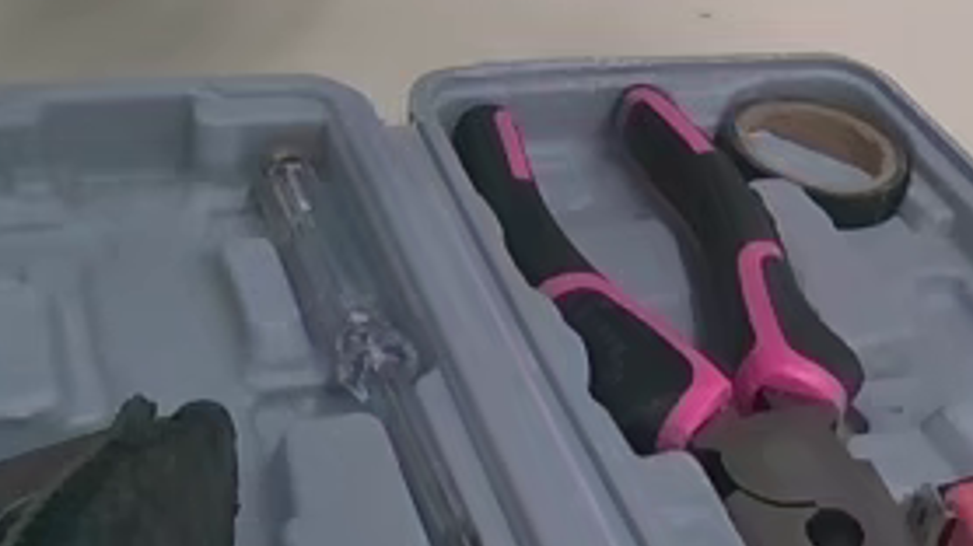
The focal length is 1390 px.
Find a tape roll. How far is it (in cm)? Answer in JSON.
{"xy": [827, 152], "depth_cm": 31.6}
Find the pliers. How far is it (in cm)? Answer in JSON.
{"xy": [820, 523], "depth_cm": 21.8}
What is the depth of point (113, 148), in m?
0.263
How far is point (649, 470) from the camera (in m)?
0.217
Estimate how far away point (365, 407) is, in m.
0.223
